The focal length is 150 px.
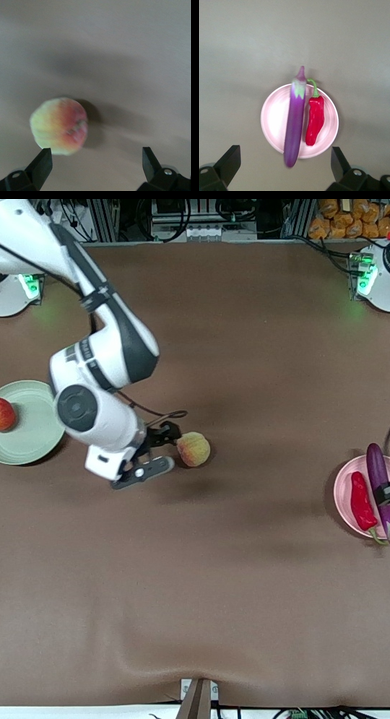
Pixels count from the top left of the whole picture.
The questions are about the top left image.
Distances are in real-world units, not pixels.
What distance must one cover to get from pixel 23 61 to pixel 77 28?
0.112 metres

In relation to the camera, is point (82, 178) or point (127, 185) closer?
point (127, 185)

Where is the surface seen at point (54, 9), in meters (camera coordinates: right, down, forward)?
(-0.060, -0.128, 0.232)

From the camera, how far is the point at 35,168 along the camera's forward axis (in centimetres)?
12.0

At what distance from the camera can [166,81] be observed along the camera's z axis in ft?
0.646

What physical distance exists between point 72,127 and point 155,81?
0.412ft

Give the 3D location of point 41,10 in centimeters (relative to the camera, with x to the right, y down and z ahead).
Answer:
(-8.2, -12.9, 23.9)

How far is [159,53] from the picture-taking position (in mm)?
193

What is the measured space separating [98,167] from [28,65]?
206 millimetres

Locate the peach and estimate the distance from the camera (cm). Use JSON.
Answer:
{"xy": [59, 125], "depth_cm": 19.5}

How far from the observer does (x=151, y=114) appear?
0.211 m

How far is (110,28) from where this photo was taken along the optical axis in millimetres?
209

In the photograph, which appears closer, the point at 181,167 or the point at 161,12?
the point at 161,12

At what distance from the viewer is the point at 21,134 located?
302 mm

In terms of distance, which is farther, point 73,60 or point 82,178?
point 82,178

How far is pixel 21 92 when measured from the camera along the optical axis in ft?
0.925

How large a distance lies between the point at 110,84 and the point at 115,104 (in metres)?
0.031

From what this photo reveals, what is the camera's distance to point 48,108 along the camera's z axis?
0.674 ft
